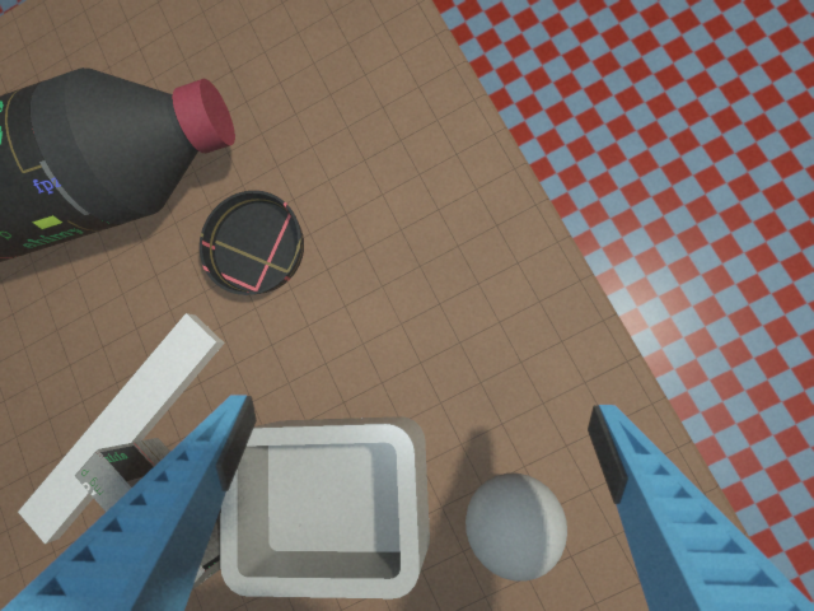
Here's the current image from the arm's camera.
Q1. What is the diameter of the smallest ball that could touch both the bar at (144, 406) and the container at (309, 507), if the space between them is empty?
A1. 4.5 cm.

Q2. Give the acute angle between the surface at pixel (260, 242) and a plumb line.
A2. 90°.

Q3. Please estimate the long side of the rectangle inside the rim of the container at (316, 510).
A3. 6.6 cm.

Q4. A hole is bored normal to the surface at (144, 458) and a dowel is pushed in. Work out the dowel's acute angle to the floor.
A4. 0°.

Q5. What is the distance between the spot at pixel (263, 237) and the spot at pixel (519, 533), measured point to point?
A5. 17.7 cm.

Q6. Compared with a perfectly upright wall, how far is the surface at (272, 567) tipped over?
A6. 0°.

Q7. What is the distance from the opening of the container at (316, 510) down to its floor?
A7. 3.0 cm.

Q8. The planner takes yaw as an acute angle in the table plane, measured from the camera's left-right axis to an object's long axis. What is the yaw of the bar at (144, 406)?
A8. 49°.

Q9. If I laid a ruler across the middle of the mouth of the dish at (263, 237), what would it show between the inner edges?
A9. 4.9 cm.

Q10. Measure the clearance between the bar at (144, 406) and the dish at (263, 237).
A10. 2.1 cm.

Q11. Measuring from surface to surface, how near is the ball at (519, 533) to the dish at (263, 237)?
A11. 12.8 cm.

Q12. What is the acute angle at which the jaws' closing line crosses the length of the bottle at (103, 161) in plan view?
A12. 16°.

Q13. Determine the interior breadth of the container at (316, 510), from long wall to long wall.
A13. 5.0 cm.

